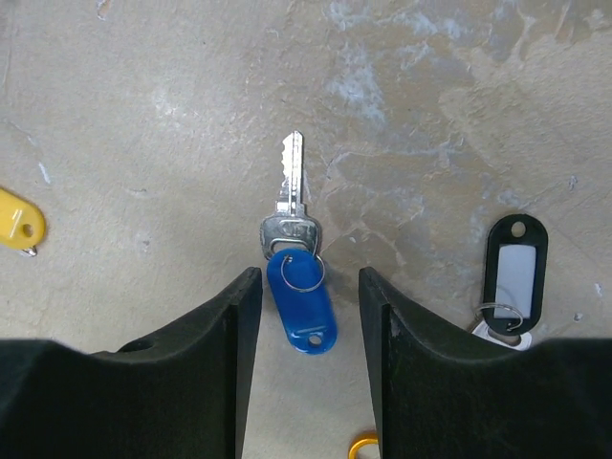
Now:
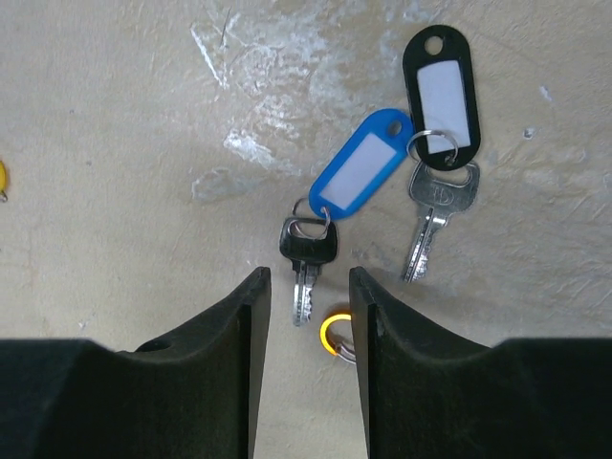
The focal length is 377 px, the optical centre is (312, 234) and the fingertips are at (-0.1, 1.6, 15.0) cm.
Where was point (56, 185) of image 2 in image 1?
[101, 254]
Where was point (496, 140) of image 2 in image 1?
[550, 316]
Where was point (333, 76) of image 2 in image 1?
[422, 229]
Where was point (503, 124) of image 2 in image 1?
[559, 305]
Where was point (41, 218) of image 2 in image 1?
[71, 281]
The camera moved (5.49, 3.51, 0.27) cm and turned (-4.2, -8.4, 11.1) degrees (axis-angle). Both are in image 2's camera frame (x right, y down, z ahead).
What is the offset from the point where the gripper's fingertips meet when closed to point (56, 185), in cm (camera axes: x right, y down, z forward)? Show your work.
In image 1: (101, 254)
Lens distortion: small
Without the rotation = (101, 254) rotated by (4.2, 8.4, -11.1) degrees = (174, 258)
Disparity in x = 174 - 56 = 118 px
Pixels from centre = 174 - 312 = -138 px
Depth = (focal length · move right - pixels from centre · move ahead) / disparity = (377 · 5.49 - (-138) · 0.27) / 118 = (2069.73 - (-37.26)) / 118 = 2106.99 / 118 = 17.9 cm
Right of the camera = (x - centre x) · depth / focal length = (56 - 312) · 17.9 / 377 = -12.2 cm
Down from the camera = (y - centre y) · depth / focal length = (185 - 234) · 17.9 / 377 = -2.3 cm
From the fingertips = (right, down, depth) - fingertips = (-12.2, -2.3, 17.9) - (-0.1, 1.6, 15.0) = (-12.1, -3.9, 2.9) cm
If I closed now, would that point be between the fingertips? no
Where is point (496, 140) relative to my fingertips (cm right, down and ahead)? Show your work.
In image 1: (550, 316)
Lens distortion: small
Without the rotation = (550, 316) rotated by (4.2, 8.4, -11.1) degrees = (643, 238)
Disparity in x = 643 - 496 = 147 px
Pixels from centre = 643 - 312 = 331 px
Depth = (focal length · move right - pixels from centre · move ahead) / disparity = (377 · 5.49 - 331 · 0.27) / 147 = (2069.73 - 89.37) / 147 = 1980.36 / 147 = 13.5 cm
Right of the camera = (x - centre x) · depth / focal length = (496 - 312) · 13.5 / 377 = 6.6 cm
Down from the camera = (y - centre y) · depth / focal length = (140 - 234) · 13.5 / 377 = -3.4 cm
From the fingertips = (right, down, depth) - fingertips = (6.6, -3.4, 13.5) - (-0.1, 1.6, 15.0) = (6.7, -5.0, -1.5) cm
If I closed now, would that point be between the fingertips? no
